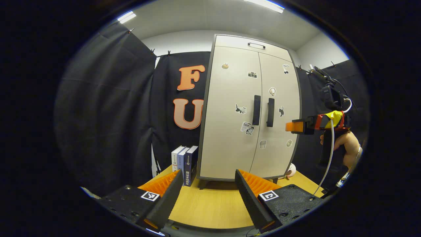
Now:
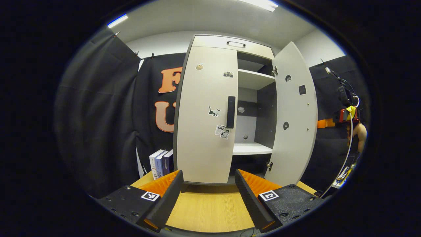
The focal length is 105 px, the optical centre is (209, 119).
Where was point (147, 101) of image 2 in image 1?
[165, 98]
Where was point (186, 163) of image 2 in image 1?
[208, 158]
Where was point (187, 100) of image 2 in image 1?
[214, 98]
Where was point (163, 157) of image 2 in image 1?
[186, 153]
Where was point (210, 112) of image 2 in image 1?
[237, 109]
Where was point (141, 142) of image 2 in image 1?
[157, 138]
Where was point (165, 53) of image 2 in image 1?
[182, 51]
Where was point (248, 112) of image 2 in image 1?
hidden
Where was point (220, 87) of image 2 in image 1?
[245, 86]
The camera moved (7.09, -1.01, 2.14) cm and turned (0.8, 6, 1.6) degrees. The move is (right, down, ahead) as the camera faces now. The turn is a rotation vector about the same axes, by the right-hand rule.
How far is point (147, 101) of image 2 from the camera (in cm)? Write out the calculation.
In image 1: (165, 98)
Lens distortion: too large to triangulate
Depth ≈ 95.1 cm
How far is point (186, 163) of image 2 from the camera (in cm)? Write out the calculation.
In image 1: (208, 158)
Lens distortion: too large to triangulate
Depth ≈ 44.8 cm
